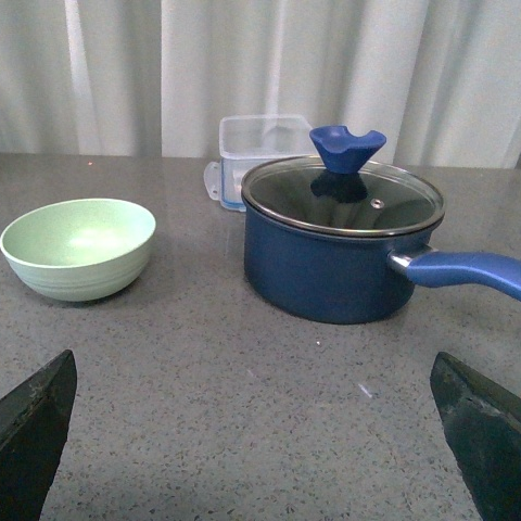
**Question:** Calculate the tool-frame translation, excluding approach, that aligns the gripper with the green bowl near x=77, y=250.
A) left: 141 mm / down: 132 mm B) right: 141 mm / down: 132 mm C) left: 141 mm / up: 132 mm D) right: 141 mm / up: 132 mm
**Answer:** A

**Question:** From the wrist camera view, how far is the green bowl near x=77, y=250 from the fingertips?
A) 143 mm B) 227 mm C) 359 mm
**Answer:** C

